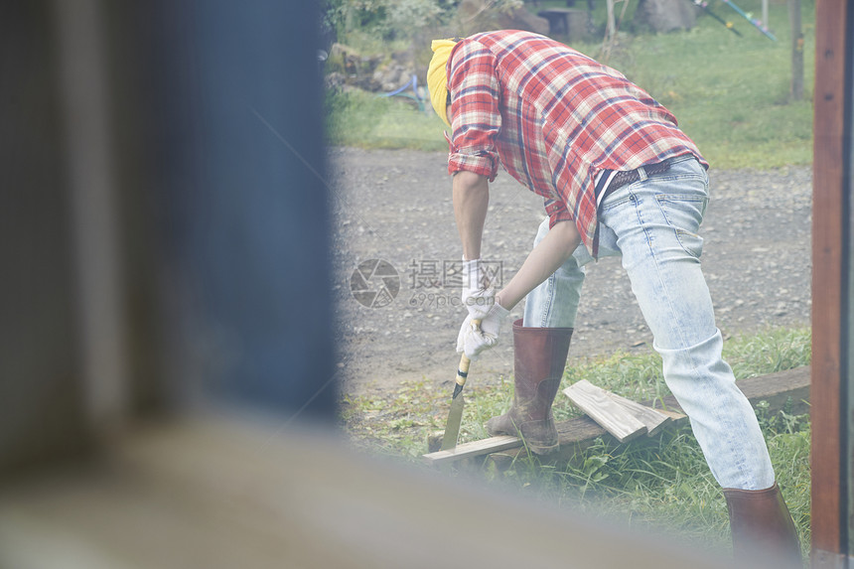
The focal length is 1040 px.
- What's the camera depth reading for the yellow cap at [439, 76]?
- 8.6 feet.
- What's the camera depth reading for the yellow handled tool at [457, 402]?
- 8.9 feet.
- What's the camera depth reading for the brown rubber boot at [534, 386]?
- 8.6 feet.
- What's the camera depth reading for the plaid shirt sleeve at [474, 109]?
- 8.5 feet.
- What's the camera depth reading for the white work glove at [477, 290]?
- 8.6 feet.
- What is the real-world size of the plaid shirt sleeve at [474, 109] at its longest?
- 1.1 feet.
